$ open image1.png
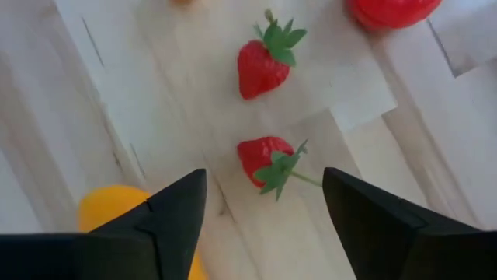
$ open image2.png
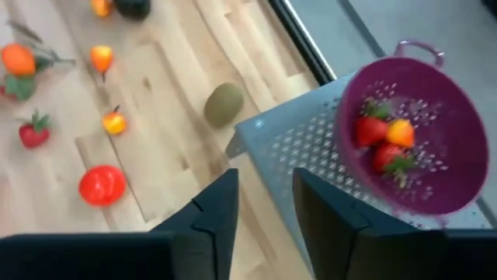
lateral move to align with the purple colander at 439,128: Right: 20.0 centimeters
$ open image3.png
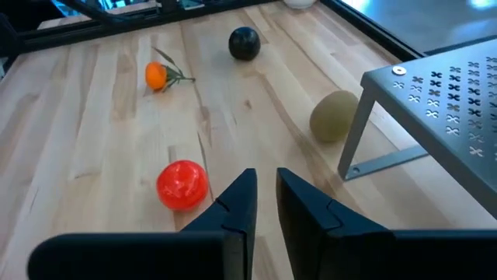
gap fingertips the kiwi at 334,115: 21.6 centimeters
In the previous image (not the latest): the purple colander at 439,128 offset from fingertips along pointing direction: 16.7 centimeters
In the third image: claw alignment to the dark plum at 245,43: Left: 1.5 centimeters / up: 5.5 centimeters
